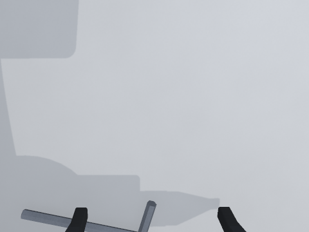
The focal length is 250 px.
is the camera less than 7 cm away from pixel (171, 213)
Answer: No
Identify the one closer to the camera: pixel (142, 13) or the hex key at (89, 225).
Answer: Pixel (142, 13)
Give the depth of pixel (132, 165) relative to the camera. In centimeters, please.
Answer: 13.8 cm
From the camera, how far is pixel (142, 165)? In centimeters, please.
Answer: 13.9 cm
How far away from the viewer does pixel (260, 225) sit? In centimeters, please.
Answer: 15.7 cm
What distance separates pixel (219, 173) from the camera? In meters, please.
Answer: 0.144 m
